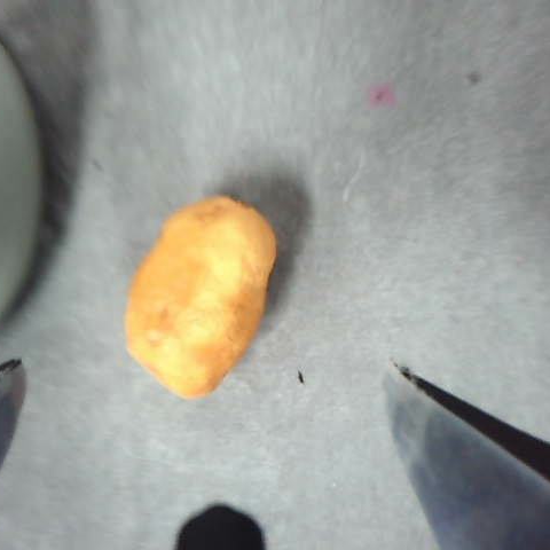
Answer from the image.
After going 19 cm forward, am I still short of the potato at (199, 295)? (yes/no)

No

